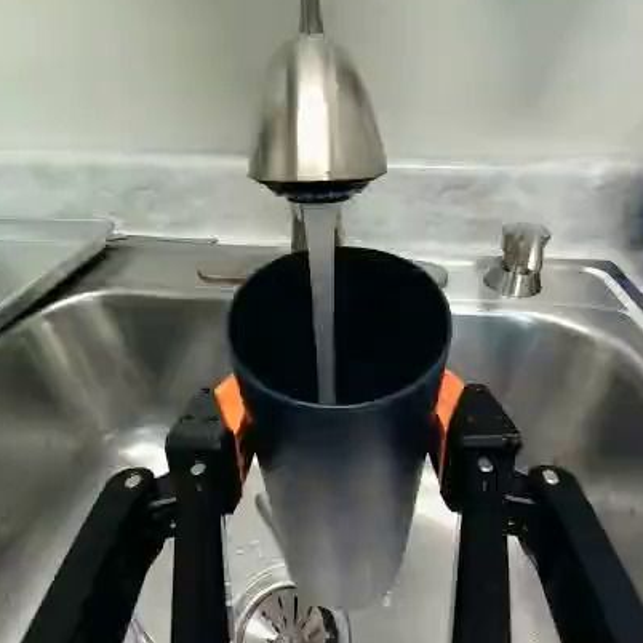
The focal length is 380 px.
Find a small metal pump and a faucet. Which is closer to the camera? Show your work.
Small metal pump: pixel (517, 258), depth: about 35.2 cm
Faucet: pixel (320, 127), depth: about 13.3 cm
Comparison: 13.3 < 35.2
Closer to the camera: faucet
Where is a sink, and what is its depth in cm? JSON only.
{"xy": [19, 456], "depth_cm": 34.7}
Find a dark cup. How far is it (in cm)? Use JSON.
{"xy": [347, 464], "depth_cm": 10.6}
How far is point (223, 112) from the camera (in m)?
0.427
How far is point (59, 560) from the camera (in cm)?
35.5
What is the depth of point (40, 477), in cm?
36.2
